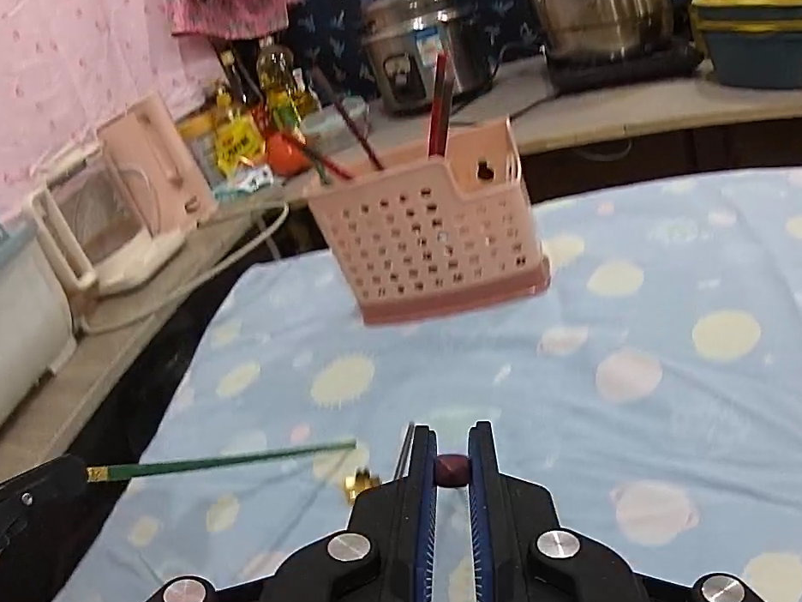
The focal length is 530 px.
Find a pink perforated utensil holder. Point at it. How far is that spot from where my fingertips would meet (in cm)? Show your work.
Where the fingertips would meet: pixel (459, 459), depth: about 12.9 cm
Pink perforated utensil holder: pixel (429, 237), depth: about 44.7 cm
Ahead = object depth - fingertip depth = 44.7 - 12.9 = 31.8 cm
Right of the fingertips: about -2.2 cm
Down from the fingertips: about -10.0 cm
Straight-line distance = sqrt(ahead^2 + right^2 + down^2) = sqrt(31.8^2 + (-2.2)^2 + (-10.0)^2) = 33.4 cm
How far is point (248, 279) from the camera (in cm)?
70.5
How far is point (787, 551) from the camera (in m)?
0.211
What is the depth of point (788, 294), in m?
0.355
